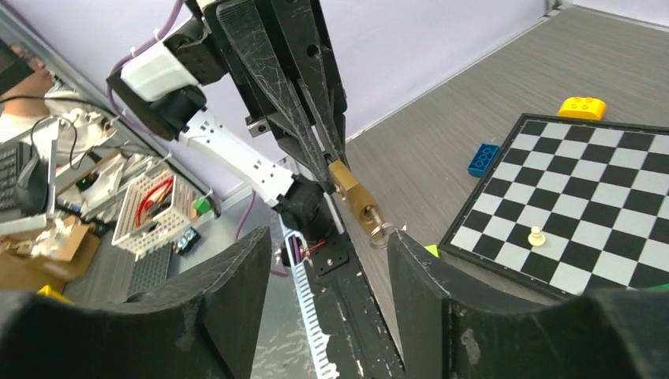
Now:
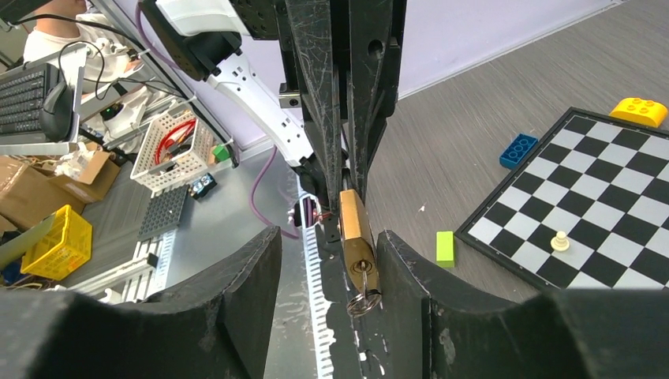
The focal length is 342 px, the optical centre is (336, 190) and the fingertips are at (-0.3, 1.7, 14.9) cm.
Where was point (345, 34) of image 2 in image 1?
[286, 52]
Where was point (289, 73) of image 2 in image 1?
[250, 105]
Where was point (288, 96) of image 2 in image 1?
[255, 125]
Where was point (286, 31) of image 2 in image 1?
[237, 67]
